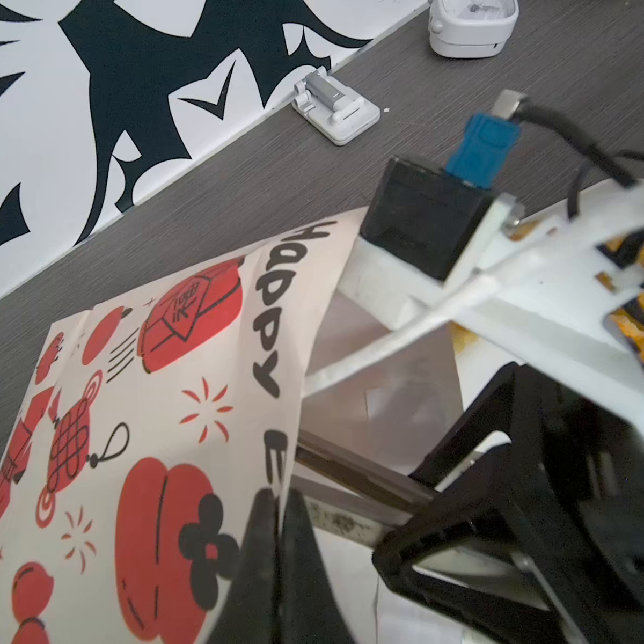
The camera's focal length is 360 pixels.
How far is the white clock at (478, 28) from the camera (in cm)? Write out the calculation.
Real size ≈ 9.2 cm
Endpoints: (429, 28), (512, 28)
Apparent size = 512 - 429 = 83 px
Distance from the camera = focal length * real size / apparent size = 360 * 9.2 / 83 = 39.9 cm
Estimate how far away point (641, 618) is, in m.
0.082
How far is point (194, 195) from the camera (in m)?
0.447
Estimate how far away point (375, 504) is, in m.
0.150
